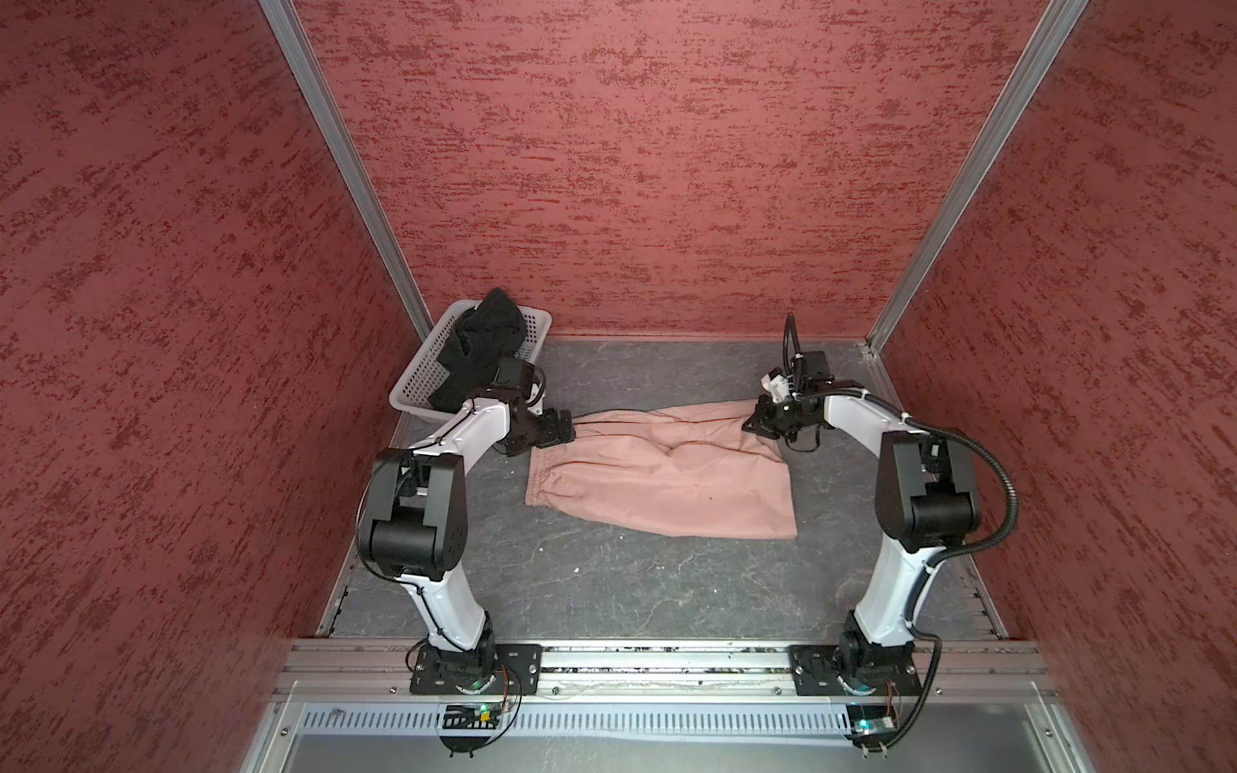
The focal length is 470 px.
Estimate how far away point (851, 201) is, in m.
0.97
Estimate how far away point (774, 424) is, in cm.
89.2
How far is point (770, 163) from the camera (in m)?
0.90
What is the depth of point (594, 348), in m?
1.22
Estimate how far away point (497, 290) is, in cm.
113.3
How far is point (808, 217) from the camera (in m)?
0.99
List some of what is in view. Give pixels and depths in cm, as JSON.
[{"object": "black shorts in basket", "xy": [492, 330], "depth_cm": 112.4}]
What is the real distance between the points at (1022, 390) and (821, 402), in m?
0.38
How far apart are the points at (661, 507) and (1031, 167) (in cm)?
88.2
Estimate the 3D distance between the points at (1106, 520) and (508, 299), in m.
1.17
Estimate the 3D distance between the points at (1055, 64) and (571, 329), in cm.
105.2
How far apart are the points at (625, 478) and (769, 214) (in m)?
0.63
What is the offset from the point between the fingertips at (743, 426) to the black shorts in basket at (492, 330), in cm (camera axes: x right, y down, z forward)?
-57.4, -22.1, 13.1
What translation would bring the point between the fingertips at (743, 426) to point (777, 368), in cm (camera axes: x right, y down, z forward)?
6.1, -12.4, -3.4
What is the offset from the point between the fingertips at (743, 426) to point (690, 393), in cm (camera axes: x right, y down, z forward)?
-9.6, -6.7, 13.7
